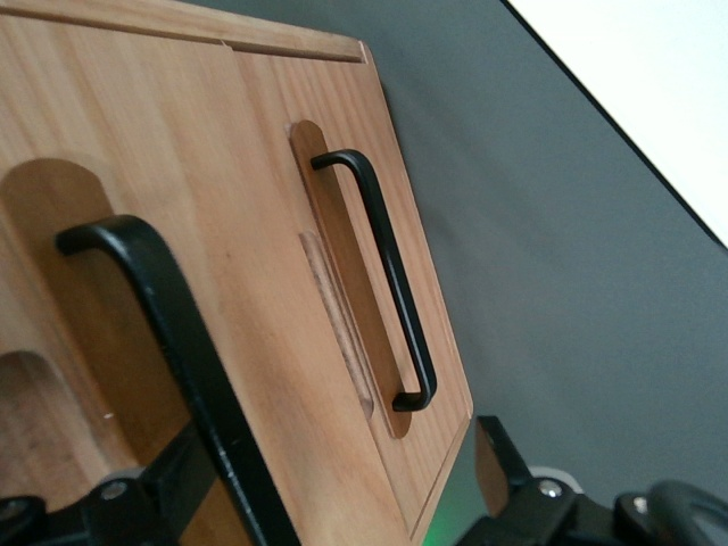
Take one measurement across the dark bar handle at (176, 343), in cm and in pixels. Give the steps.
Real size ~ 10.2 cm
Edges: (95, 221), (281, 501)
Size in the image = sqrt((281 - 95)**2 + (501 - 221)**2) = 336 px
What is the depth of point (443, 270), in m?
0.38
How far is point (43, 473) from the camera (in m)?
0.12
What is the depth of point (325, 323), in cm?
23.7
